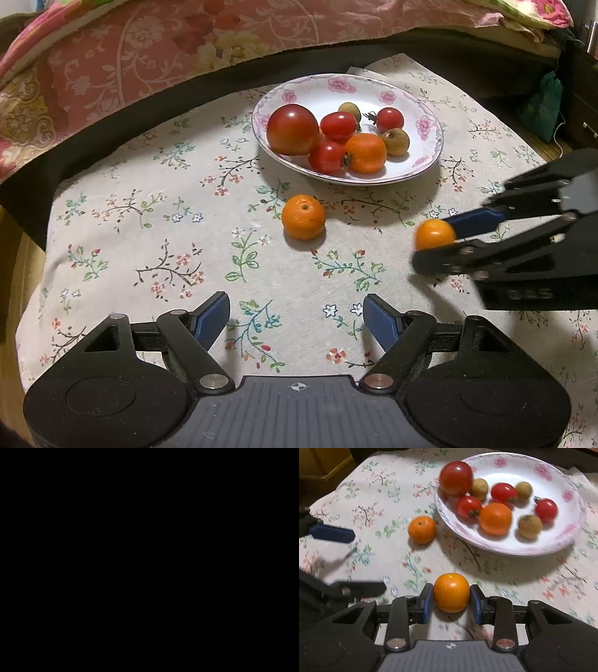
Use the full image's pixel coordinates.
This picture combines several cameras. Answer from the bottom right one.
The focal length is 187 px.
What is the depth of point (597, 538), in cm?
18.1
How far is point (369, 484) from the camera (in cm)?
30.0
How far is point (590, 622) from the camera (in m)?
0.130
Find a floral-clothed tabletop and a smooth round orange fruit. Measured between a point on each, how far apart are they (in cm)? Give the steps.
Floral-clothed tabletop: at (374, 492), depth ~ 28.7 cm
Smooth round orange fruit: at (451, 592), depth ~ 13.2 cm
Difference in the image plane ~ 17.8 cm
Depth difference = 28.7 - 13.2 = 15.5 cm
Straight-line distance = sqrt(difference in the image plane**2 + depth difference**2) = sqrt(17.8**2 + 15.5**2) = 23.6 cm
